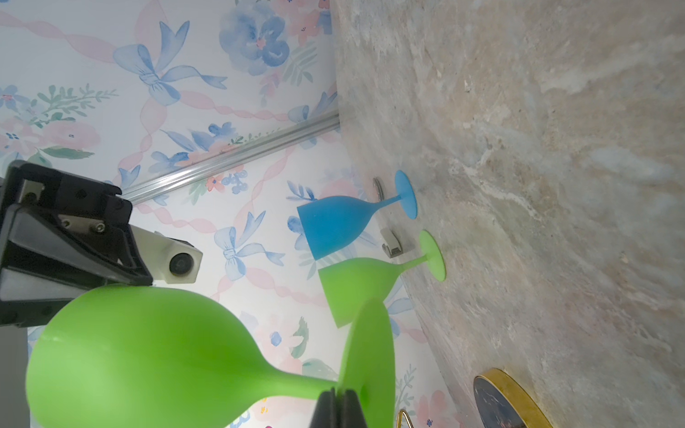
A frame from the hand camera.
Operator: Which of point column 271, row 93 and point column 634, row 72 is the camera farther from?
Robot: Point column 271, row 93 sits farther back.
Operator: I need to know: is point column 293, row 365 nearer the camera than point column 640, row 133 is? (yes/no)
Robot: No
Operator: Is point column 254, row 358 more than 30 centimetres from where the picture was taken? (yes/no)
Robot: No
